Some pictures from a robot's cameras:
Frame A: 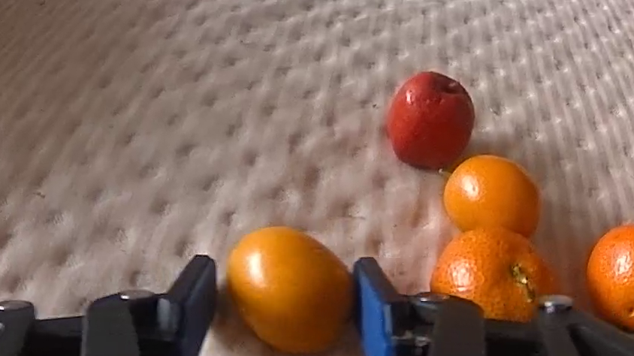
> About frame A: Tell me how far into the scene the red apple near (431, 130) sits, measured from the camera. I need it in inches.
7.8
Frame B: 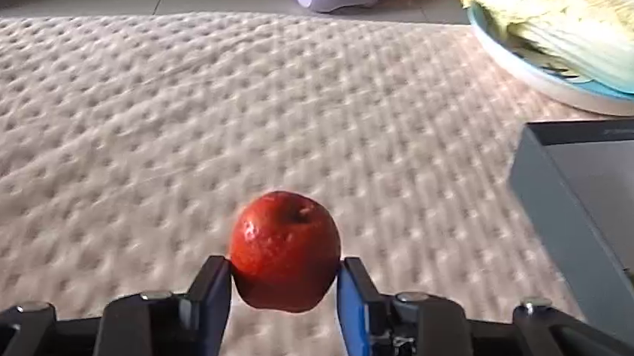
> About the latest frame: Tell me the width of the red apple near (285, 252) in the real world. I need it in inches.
1.2
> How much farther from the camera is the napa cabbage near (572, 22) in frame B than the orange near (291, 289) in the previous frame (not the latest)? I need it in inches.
10.2
